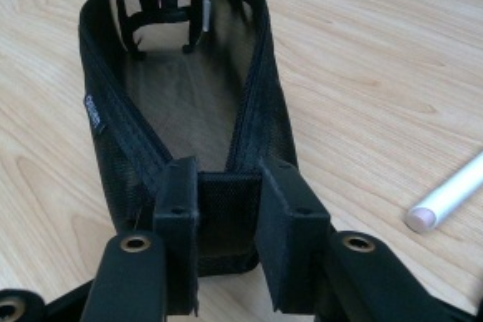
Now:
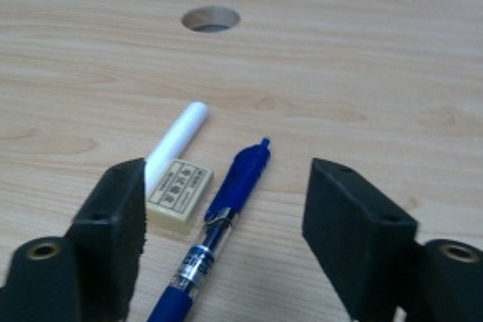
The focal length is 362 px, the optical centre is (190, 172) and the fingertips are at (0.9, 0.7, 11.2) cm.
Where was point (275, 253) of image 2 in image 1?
out of view
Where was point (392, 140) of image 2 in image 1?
out of view
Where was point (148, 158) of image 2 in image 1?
out of view
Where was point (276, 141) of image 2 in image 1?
out of view
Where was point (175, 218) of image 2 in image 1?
out of view
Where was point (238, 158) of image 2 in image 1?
out of view
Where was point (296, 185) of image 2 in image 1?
out of view
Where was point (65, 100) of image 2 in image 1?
[400, 67]
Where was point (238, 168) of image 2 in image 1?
out of view
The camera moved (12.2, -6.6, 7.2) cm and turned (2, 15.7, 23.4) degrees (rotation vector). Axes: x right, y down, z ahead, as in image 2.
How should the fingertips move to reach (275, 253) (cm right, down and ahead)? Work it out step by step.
In image 1: out of view, so can't triangulate
Depth by eye ≈ 15.4 cm
Right of the camera = (x - centre x) × depth / focal length = (275 - 190) × 15.4 / 362 = 3.6 cm
Down from the camera = (y - centre y) × depth / focal length = (253 - 172) × 15.4 / 362 = 3.4 cm
Offset = (right, down, depth) - fingertips = (3.6, 3.4, 15.4) - (0.9, 0.7, 11.2) = (2.7, 2.7, 4.2) cm
Between the fingers? no
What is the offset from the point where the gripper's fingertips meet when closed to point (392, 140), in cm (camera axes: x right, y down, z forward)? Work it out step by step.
In image 1: out of view, so can't triangulate
Depth by eye ≈ 19.5 cm
Right of the camera = (x - centre x) × depth / focal length = (392 - 190) × 19.5 / 362 = 10.9 cm
Down from the camera = (y - centre y) × depth / focal length = (140 - 172) × 19.5 / 362 = -1.7 cm
Offset = (right, down, depth) - fingertips = (10.9, -1.7, 19.5) - (0.9, 0.7, 11.2) = (10.0, -2.4, 8.3) cm
Between the fingers? no
